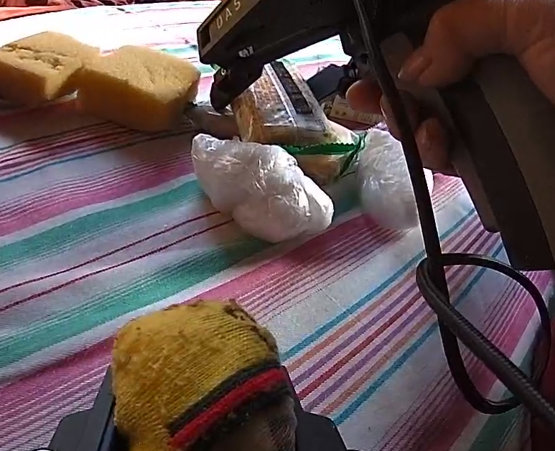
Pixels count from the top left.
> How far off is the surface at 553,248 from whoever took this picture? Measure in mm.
Approx. 116 mm.
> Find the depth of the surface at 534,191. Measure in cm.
Approx. 12.0 cm.
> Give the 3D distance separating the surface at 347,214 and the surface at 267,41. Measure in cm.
Approx. 10.0 cm.
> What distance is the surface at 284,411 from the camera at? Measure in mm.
Approx. 87 mm.
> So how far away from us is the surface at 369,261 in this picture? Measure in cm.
Approx. 21.3 cm.
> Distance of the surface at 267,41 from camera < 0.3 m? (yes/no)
Yes.
